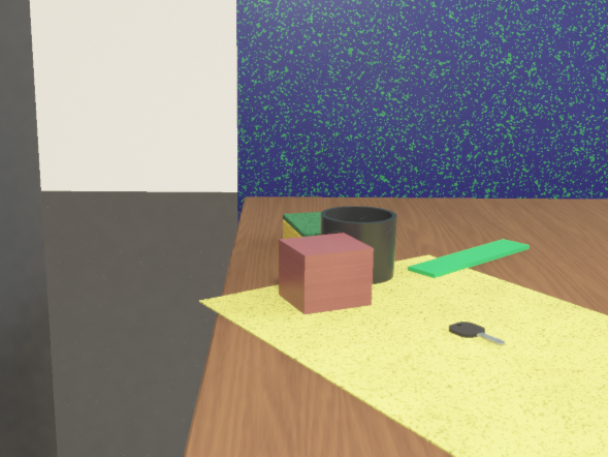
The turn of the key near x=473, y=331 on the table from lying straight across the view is 53°.
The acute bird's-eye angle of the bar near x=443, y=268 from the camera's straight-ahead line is 47°.
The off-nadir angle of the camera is 76°.
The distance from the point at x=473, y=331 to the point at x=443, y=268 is 16.8 cm.
